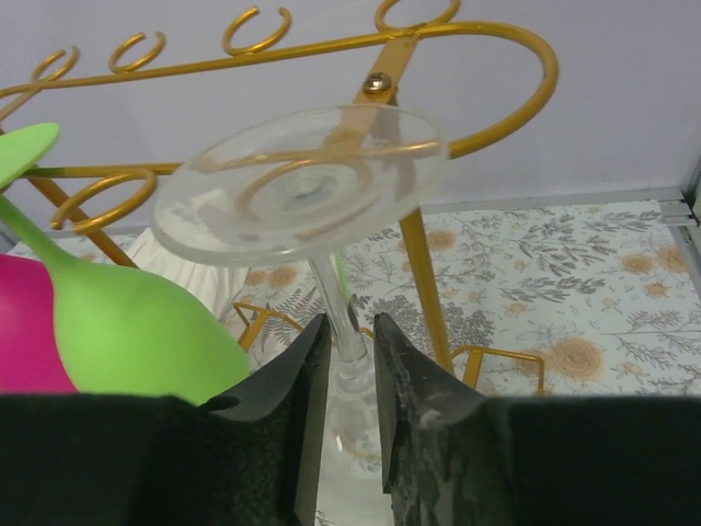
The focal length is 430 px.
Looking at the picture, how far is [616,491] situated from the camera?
0.03 metres

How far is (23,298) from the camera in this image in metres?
0.24

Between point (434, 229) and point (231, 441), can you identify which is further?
point (434, 229)

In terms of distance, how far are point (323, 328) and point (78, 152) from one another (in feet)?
2.43

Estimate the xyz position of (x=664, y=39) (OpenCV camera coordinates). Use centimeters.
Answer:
(31.4, -23.1, 43.0)

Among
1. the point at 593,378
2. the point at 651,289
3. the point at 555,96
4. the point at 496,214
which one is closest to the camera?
the point at 593,378

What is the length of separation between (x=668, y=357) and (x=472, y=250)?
228 mm

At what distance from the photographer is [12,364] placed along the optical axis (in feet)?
0.79

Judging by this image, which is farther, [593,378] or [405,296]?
[405,296]

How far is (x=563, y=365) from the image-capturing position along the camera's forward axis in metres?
0.40

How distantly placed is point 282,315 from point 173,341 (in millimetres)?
316

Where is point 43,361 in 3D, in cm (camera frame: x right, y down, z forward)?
(-17.9, 5.4, 24.4)

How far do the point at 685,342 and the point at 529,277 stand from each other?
15.3 cm

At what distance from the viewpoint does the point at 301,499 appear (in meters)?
0.08

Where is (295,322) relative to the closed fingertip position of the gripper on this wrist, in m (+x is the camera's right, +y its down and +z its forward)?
(-0.071, 0.048, 0.370)

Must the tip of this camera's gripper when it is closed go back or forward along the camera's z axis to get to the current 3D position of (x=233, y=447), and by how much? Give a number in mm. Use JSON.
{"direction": "back", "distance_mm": 102}

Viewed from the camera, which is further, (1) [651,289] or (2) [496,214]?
(2) [496,214]

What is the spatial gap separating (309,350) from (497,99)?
0.49m

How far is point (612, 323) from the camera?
1.375ft

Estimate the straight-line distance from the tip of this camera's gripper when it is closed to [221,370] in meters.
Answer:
0.13

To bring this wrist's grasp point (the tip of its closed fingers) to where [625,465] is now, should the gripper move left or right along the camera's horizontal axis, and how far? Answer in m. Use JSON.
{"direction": "right", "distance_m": 0.021}

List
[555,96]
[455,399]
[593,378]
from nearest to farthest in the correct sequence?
[455,399] < [593,378] < [555,96]

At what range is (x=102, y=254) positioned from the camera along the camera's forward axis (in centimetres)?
74.0

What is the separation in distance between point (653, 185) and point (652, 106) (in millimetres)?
116

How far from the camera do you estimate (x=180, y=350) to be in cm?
22.0

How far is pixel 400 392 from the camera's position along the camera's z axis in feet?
0.27

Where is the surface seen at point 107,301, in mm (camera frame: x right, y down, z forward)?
(-117, 16, 202)
